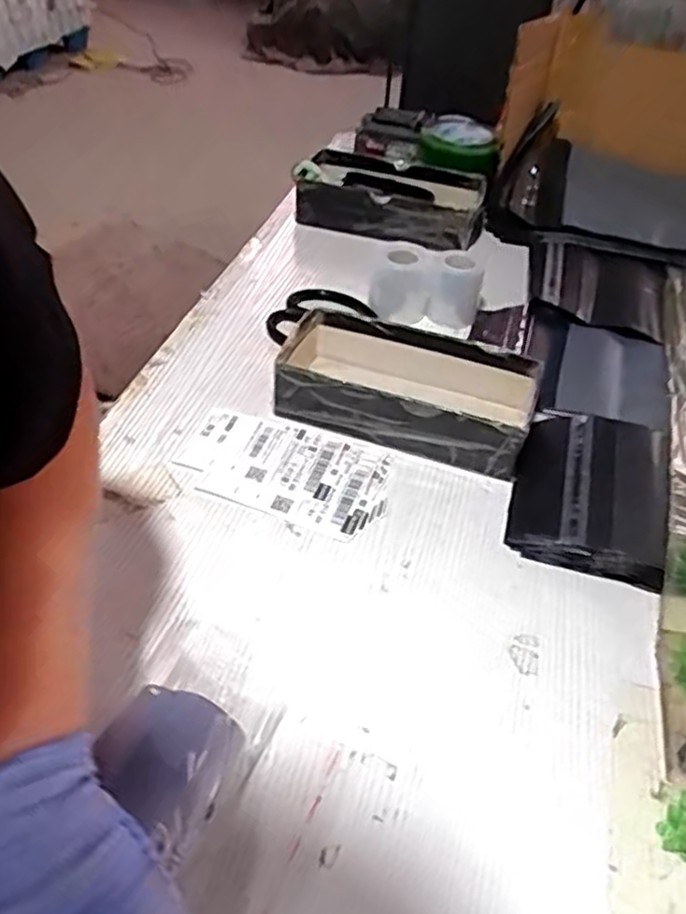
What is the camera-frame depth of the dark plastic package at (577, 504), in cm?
58.4
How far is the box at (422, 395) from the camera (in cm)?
64.0
